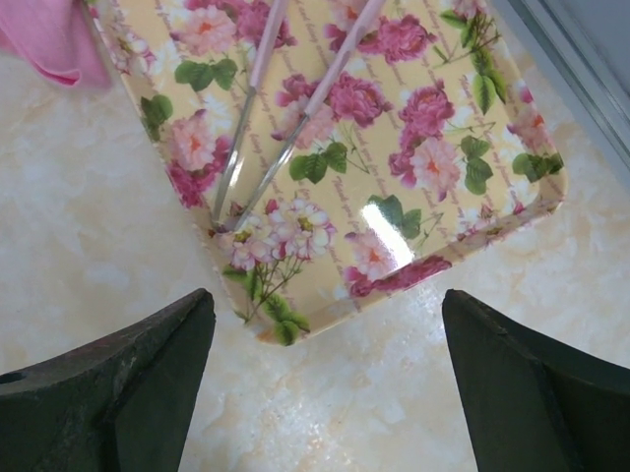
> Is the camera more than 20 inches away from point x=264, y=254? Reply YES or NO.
NO
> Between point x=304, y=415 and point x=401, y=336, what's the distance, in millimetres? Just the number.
74
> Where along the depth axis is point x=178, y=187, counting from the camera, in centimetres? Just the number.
24.4
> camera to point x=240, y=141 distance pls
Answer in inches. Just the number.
10.1
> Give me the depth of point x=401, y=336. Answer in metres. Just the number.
0.256
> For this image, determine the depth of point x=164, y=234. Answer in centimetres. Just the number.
25.9
